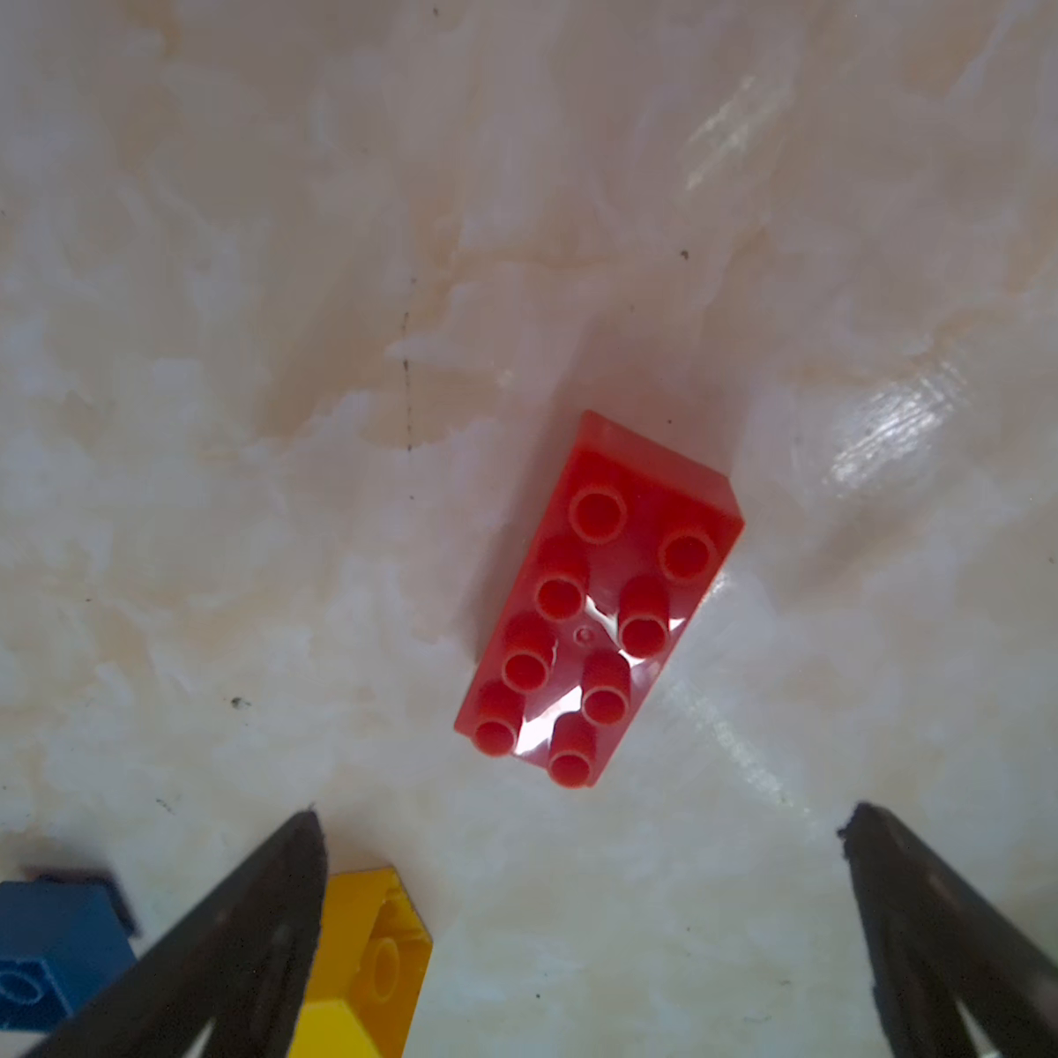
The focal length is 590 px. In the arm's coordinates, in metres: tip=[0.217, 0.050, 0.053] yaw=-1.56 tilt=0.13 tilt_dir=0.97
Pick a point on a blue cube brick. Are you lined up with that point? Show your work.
Blue cube brick: at (40, 945)
Spot straight below the gripper: (590, 733)
Error right in the picture ~ -0.145 m
Error up in the picture ~ -0.079 m
Picture right, in the arm's axes = (cos(yaw), sin(yaw)) = (cos(-1.56), sin(-1.56)) = (0.011, -1.000)
Picture up, in the arm's axes = (-sin(yaw), cos(yaw)) = (1.000, 0.011)
Move = error right * picture right + error up * picture up = -0.145 * (0.011, -1.000) + (-0.079) * (1.000, 0.011) = (-0.081, 0.144) m
Target = tip + move = (0.217, 0.050) + (-0.081, 0.144) = (0.136, 0.194) m
Distance to move = sqrt((-0.081)**2 + 0.144**2) = 0.165 m
Lined up (within 0.02 m)? 0.165 >= 0.02, so no
